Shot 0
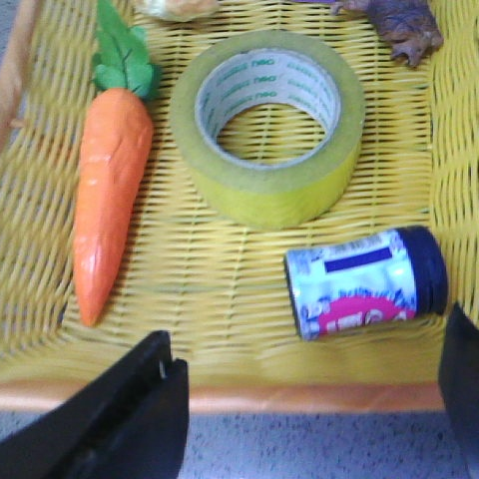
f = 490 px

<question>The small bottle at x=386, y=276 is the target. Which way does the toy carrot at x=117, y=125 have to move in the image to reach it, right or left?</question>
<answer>Right</answer>
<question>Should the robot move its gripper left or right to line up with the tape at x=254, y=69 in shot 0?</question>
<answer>Left</answer>
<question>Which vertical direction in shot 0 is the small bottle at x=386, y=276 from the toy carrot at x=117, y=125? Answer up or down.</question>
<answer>Down</answer>
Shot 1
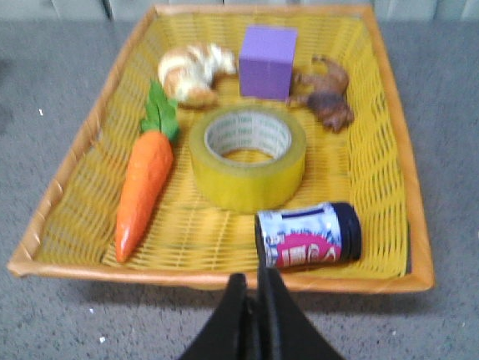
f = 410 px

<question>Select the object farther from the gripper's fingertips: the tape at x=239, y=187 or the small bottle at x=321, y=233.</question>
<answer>The tape</answer>
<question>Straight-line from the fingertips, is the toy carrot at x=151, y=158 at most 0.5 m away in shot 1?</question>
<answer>Yep</answer>
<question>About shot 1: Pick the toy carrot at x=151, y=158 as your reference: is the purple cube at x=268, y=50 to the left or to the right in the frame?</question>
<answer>Right</answer>
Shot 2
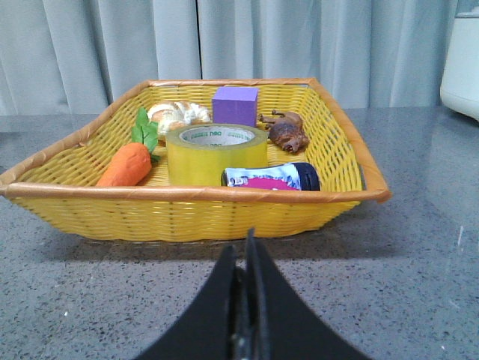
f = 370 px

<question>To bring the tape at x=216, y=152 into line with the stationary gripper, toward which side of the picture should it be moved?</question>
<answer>Right</answer>
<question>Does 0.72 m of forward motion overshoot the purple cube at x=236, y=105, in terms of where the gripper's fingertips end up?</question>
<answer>Yep</answer>
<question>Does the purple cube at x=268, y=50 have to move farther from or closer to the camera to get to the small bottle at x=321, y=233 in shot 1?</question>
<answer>Closer</answer>
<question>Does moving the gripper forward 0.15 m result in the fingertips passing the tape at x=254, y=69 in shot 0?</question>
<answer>Nope</answer>
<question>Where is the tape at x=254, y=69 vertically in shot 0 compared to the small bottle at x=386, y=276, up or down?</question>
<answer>Up</answer>
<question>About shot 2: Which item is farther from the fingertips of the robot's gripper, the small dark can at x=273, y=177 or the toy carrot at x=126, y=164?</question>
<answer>The toy carrot</answer>
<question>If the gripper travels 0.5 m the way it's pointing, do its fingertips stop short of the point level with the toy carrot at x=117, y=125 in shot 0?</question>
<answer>Nope</answer>
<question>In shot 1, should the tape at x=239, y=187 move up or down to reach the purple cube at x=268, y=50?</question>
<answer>Up</answer>
